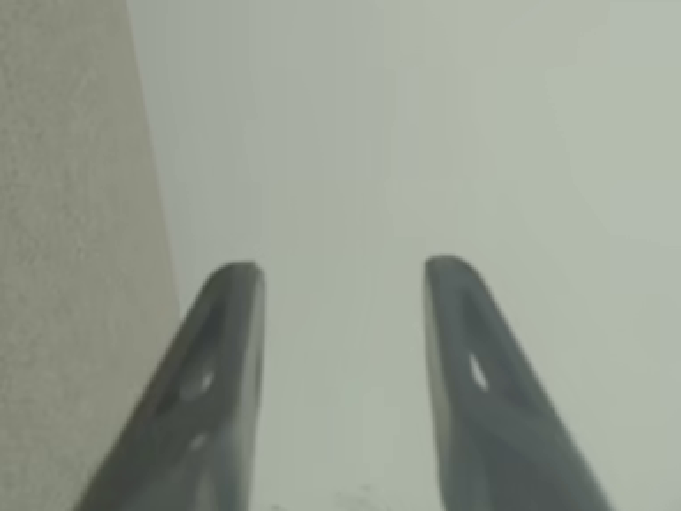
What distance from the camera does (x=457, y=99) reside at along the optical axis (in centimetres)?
64.6

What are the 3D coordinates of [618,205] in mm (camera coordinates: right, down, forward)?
(225, -41, 693)

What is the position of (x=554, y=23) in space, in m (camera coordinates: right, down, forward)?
(0.153, -0.167, 0.607)

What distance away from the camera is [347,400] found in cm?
84.7

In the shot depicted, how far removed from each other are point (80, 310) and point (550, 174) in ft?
1.468

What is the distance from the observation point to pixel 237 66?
0.643 metres

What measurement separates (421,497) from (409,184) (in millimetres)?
389

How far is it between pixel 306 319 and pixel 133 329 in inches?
15.96

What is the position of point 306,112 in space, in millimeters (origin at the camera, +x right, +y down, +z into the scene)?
(-26, -111, 663)

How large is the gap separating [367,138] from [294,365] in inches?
10.01

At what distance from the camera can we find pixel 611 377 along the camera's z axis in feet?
2.644

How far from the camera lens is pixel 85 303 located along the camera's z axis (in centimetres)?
33.4

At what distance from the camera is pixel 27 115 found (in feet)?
0.927

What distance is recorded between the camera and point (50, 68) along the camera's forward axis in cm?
30.0

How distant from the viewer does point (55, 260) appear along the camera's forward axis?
1.008 feet

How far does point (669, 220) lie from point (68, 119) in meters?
0.531

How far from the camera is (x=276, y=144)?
2.232 ft
